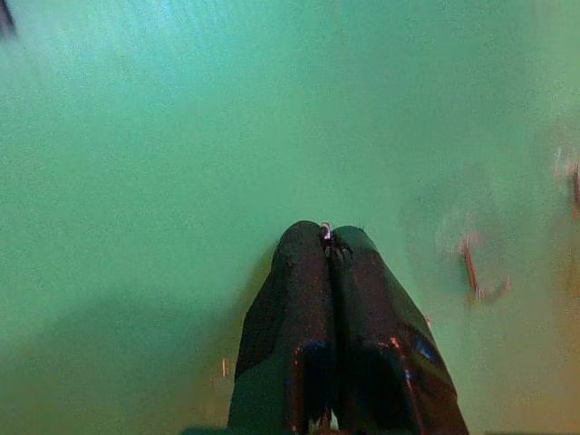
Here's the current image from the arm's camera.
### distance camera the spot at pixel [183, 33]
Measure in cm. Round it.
9

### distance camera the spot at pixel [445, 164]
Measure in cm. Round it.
13

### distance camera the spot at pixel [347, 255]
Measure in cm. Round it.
9

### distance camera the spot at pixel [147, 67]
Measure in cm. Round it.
9

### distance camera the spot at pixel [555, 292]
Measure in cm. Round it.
17

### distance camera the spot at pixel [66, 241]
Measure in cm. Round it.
8

